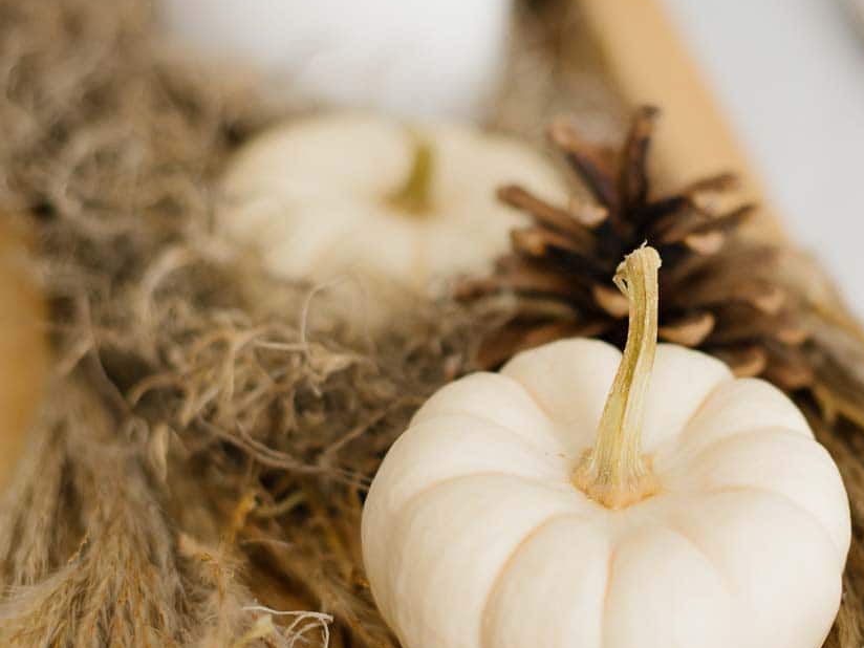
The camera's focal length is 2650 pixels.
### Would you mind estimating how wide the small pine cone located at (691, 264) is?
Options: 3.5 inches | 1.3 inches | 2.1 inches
2.1 inches

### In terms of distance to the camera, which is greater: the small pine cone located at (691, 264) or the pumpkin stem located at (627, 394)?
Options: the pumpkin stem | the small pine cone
the small pine cone

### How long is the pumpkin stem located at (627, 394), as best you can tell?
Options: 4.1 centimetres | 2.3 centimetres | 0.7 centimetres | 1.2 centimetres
4.1 centimetres

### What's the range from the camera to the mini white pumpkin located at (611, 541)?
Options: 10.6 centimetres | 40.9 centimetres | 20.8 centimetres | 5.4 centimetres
40.9 centimetres

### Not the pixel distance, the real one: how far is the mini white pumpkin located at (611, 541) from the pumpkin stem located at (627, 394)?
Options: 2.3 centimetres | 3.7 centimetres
2.3 centimetres

